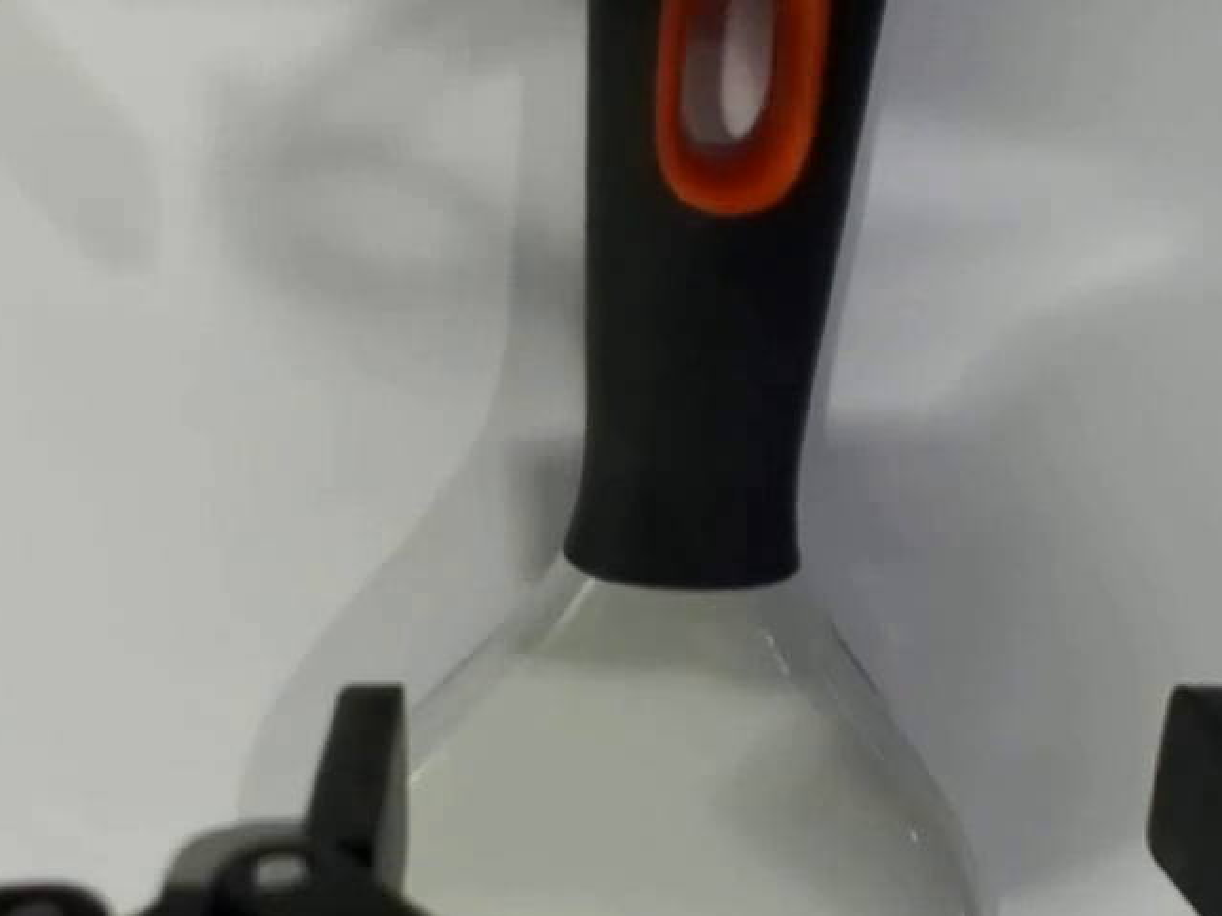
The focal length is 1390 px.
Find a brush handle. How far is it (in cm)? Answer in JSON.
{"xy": [719, 219], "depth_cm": 18.7}
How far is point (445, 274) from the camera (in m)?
0.230
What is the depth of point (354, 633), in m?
0.271
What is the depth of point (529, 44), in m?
0.209
